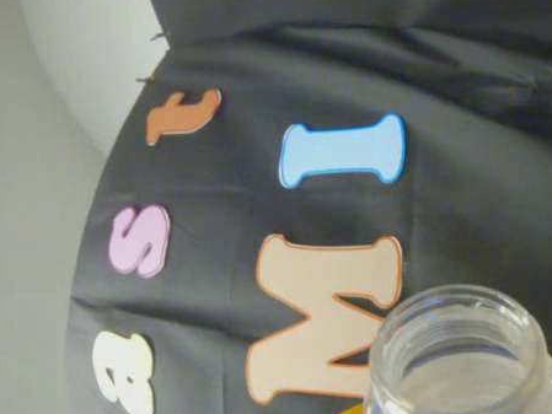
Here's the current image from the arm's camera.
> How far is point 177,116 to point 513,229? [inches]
38.9 inches
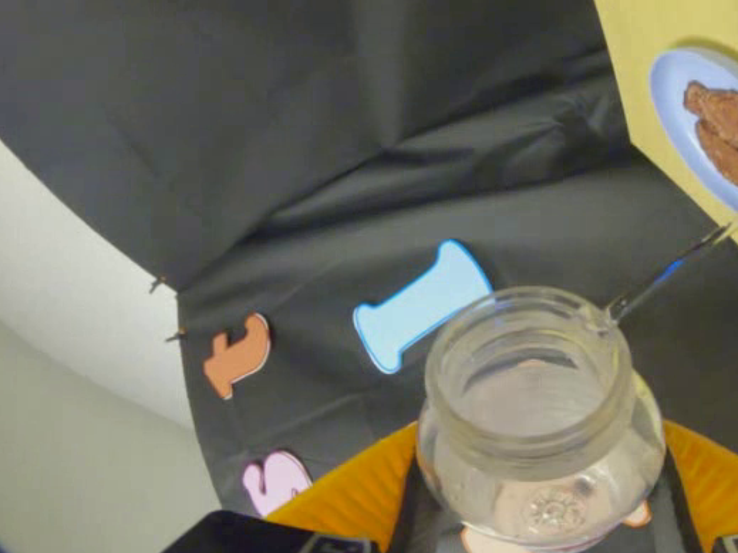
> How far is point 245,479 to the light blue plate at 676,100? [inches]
45.2 inches
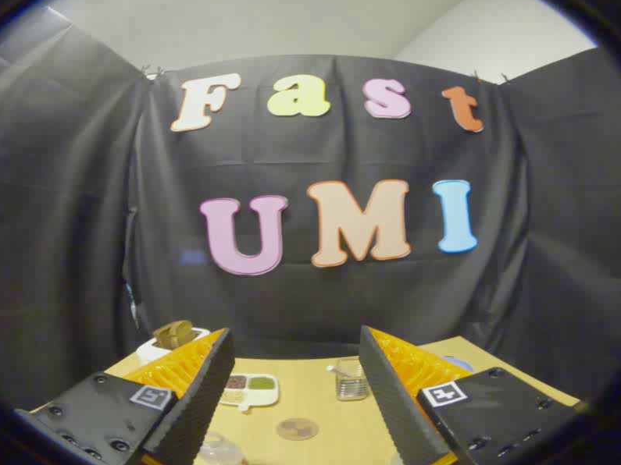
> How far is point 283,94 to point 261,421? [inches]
43.1 inches
